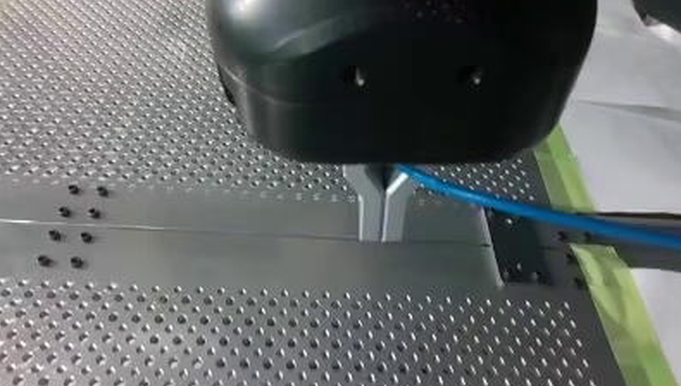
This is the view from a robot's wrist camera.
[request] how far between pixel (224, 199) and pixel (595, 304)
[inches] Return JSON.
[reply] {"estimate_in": 15.7}
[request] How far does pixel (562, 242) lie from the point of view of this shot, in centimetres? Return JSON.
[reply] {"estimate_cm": 57.6}
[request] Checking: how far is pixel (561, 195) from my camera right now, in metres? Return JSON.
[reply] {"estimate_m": 0.624}
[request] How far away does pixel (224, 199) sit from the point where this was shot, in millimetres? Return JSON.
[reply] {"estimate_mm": 573}
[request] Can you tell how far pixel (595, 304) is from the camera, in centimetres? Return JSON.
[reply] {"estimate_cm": 52.6}
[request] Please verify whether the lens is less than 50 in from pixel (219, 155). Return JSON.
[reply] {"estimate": true}
